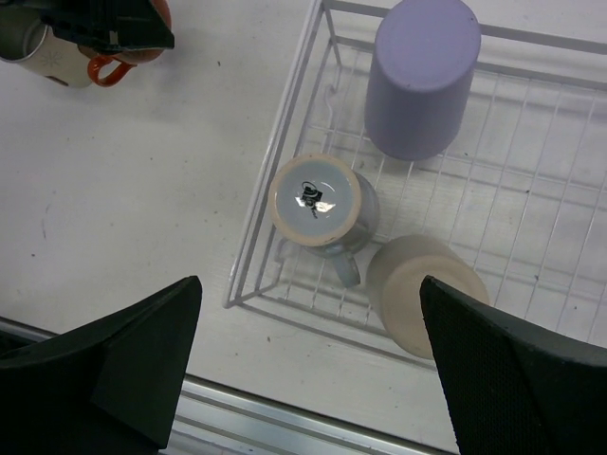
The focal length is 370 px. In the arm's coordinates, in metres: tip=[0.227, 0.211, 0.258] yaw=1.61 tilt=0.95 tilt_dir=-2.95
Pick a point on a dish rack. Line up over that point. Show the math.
Dish rack: at (513, 194)
Spot straight below the gripper: (348, 265)
Gap right in the image ≈ 0.153 m
Gap up in the image ≈ 0.068 m
Image right, in the arm's axes = (cos(yaw), sin(yaw)) = (cos(1.61), sin(1.61)) = (-0.039, 0.999)
Image up, in the arm's axes = (-sin(yaw), cos(yaw)) = (-0.999, -0.039)
Move = gap right × image right + gap up × image up = 0.153 × (-0.039, 0.999) + 0.068 × (-0.999, -0.039) = (-0.074, 0.150) m
New position = tip + move = (0.227, 0.211) + (-0.074, 0.150) = (0.153, 0.361) m
Distance to move = √((-0.074)² + 0.150²) = 0.167 m
Already lined up (within 0.02 m)? 0.167 ≥ 0.02, so no
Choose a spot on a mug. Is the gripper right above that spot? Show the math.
Mug: at (323, 204)
Spot straight below the gripper: (348, 265)
Gap right in the image ≈ -0.013 m
Gap up in the image ≈ 0.045 m
Image right, in the arm's axes = (cos(yaw), sin(yaw)) = (cos(1.61), sin(1.61)) = (-0.039, 0.999)
Image up, in the arm's axes = (-sin(yaw), cos(yaw)) = (-0.999, -0.039)
Move = gap right × image right + gap up × image up = -0.013 × (-0.039, 0.999) + 0.045 × (-0.999, -0.039) = (-0.044, -0.015) m
New position = tip + move = (0.227, 0.211) + (-0.044, -0.015) = (0.183, 0.196) m
Distance to move = √((-0.044)² + (-0.015)²) = 0.046 m
Lined up (within 0.02 m)? 0.046 ≥ 0.02, so no
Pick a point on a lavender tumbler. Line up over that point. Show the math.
Lavender tumbler: at (429, 38)
Spot straight below the gripper: (348, 265)
Gap right in the image ≈ 0.055 m
Gap up in the image ≈ 0.135 m
Image right, in the arm's axes = (cos(yaw), sin(yaw)) = (cos(1.61), sin(1.61)) = (-0.039, 0.999)
Image up, in the arm's axes = (-sin(yaw), cos(yaw)) = (-0.999, -0.039)
Move = gap right × image right + gap up × image up = 0.055 × (-0.039, 0.999) + 0.135 × (-0.999, -0.039) = (-0.137, 0.050) m
New position = tip + move = (0.227, 0.211) + (-0.137, 0.050) = (0.090, 0.261) m
Distance to move = √((-0.137)² + 0.050²) = 0.146 m
Already lined up (within 0.02 m)? 0.146 ≥ 0.02, so no
